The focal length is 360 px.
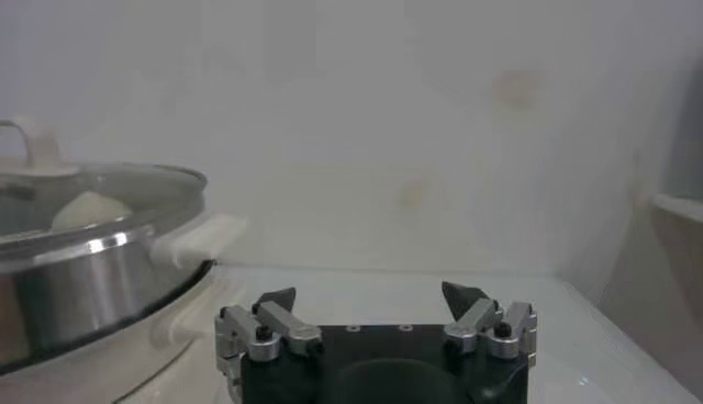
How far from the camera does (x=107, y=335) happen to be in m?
0.23

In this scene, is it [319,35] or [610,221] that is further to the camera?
[610,221]

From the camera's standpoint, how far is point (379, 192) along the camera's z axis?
0.62 m

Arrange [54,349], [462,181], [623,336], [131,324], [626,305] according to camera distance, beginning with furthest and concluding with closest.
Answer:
[626,305] → [462,181] → [623,336] → [131,324] → [54,349]

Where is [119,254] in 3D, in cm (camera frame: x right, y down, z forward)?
(-15.4, 3.0, 23.5)

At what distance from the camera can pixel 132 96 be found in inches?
23.58

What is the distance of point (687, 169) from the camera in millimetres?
588

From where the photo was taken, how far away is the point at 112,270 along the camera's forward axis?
23.3 centimetres

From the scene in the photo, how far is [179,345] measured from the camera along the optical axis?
0.917 feet

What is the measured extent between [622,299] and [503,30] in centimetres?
52.1

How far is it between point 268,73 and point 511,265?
529mm

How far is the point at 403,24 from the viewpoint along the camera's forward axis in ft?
1.79

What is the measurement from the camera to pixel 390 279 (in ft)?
2.04

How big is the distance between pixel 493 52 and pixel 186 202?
0.50 meters

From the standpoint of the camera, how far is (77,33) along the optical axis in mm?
576

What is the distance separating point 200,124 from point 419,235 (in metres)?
0.42

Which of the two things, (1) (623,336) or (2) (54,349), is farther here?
(1) (623,336)

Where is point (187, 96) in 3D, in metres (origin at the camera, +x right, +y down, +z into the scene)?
(-0.275, -0.185, 0.593)

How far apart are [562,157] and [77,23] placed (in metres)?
0.81

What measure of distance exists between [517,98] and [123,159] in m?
0.67

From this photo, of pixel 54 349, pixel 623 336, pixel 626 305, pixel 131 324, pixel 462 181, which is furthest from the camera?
pixel 626 305

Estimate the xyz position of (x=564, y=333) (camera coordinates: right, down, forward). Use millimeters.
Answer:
(284, 168, 485)

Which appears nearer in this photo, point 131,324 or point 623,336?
point 131,324
